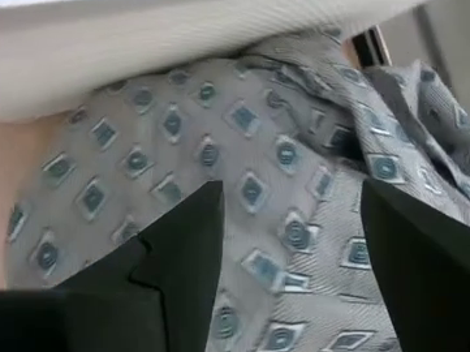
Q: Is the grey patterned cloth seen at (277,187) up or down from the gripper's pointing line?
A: down
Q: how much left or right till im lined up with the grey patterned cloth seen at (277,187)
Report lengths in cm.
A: 0.3 centimeters to the left
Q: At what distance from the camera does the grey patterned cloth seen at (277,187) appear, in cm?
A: approx. 20.5 centimeters
